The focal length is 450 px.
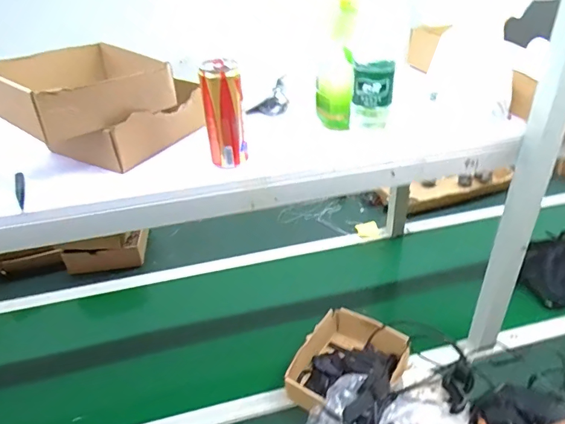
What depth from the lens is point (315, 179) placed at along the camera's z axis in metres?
0.673

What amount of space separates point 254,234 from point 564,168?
114.1 centimetres

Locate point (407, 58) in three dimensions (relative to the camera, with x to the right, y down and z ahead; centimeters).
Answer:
(29.2, -35.7, 104.6)

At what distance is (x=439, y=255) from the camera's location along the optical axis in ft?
4.443

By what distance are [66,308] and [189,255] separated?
36.6 cm

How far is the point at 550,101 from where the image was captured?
0.658m

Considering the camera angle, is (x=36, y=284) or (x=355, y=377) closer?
(x=355, y=377)

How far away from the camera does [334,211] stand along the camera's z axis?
1.475 metres

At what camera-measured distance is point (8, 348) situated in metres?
1.130

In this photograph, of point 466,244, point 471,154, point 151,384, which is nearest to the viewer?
point 471,154

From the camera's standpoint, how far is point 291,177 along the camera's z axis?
65.7 centimetres

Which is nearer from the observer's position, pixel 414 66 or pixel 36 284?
pixel 414 66

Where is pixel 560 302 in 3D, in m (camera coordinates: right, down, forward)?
(0.671, 0.219, 1.068)

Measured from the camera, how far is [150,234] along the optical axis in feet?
4.455

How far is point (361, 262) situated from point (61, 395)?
849 millimetres

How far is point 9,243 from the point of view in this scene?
586 millimetres

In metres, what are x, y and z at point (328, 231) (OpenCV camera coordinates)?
(0.147, 0.062, 1.431)

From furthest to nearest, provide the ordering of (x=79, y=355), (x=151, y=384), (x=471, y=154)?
(x=151, y=384), (x=79, y=355), (x=471, y=154)

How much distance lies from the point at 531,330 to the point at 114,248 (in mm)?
1038

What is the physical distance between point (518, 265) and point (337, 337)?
406mm

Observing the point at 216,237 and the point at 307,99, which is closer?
the point at 307,99

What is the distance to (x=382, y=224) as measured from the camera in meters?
1.403

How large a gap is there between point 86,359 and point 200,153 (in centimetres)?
60.0
